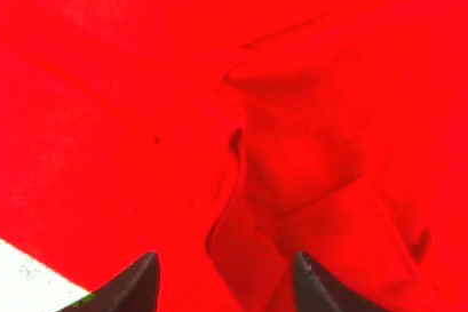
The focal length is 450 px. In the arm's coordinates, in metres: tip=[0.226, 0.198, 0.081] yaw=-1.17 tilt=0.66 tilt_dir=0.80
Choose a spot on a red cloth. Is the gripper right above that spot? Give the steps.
Red cloth: at (359, 96)
Where the gripper would land: (263, 214)
Error right in the picture ~ 0.038 m
Error up in the picture ~ 0.051 m
Picture right, in the arm's axes = (cos(yaw), sin(yaw)) = (cos(-1.17), sin(-1.17)) = (0.390, -0.921)
Picture up, in the arm's axes = (-sin(yaw), cos(yaw)) = (0.921, 0.390)
Move = error right * picture right + error up * picture up = 0.038 * (0.390, -0.921) + 0.051 * (0.921, 0.390) = (0.062, -0.015) m
Goal = tip + move = (0.226, 0.198) + (0.062, -0.015) = (0.288, 0.183) m
Distance to move = sqrt(0.062**2 + (-0.015)**2) = 0.064 m
Lined up (within 0.02 m)? 0.064 >= 0.02, so no
